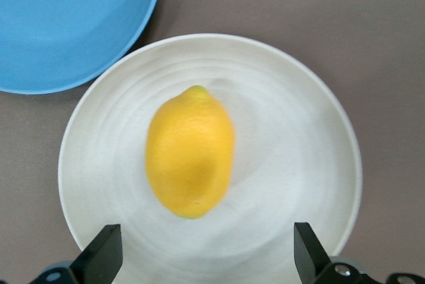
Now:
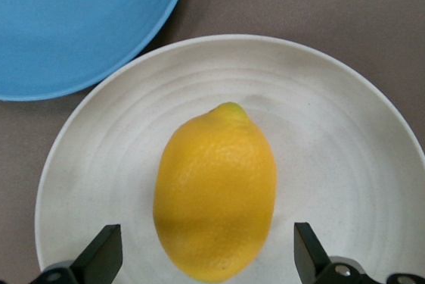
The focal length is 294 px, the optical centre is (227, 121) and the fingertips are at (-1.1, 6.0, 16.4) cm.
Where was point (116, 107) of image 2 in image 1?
[112, 95]
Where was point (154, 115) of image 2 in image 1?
[143, 99]
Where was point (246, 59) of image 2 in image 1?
[210, 51]
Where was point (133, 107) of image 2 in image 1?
[125, 93]
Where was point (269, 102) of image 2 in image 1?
[231, 83]
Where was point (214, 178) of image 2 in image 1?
[185, 140]
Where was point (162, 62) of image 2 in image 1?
[146, 57]
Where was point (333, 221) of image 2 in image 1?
[288, 173]
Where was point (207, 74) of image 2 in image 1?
[181, 64]
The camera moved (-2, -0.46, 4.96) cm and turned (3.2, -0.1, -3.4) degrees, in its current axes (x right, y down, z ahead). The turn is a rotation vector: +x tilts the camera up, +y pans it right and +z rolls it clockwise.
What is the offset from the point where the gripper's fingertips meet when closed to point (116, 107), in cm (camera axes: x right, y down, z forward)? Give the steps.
In image 1: (112, 95)
Lens distortion: small
With the camera's turn undone = (112, 95) rotated by (-3.2, 0.1, 3.4) degrees = (114, 105)
Shift in x = 114 - 116 = -2 px, too small to triangulate
Depth: about 15.8 cm
Right of the camera = (x - centre x) * depth / focal length = (116 - 227) * 15.8 / 294 = -6.0 cm
Down from the camera = (y - centre y) * depth / focal length = (107 - 121) * 15.8 / 294 = -0.8 cm
Offset = (right, down, depth) - fingertips = (-6.0, -0.8, 15.8) - (-1.1, 6.0, 16.4) = (-4.9, -6.8, -0.6) cm
Between the fingers? no
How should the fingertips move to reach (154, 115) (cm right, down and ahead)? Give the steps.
In image 1: (143, 99)
Lens distortion: small
With the camera's turn undone = (143, 99) rotated by (-3.2, 0.1, 3.4) degrees = (145, 111)
Shift in x = 145 - 154 = -9 px, too small to triangulate
Depth: about 17.0 cm
Right of the camera = (x - centre x) * depth / focal length = (154 - 227) * 17.0 / 294 = -4.2 cm
Down from the camera = (y - centre y) * depth / focal length = (115 - 121) * 17.0 / 294 = -0.3 cm
Offset = (right, down, depth) - fingertips = (-4.2, -0.3, 17.0) - (-1.1, 6.0, 16.4) = (-3.1, -6.3, 0.6) cm
Between the fingers? no
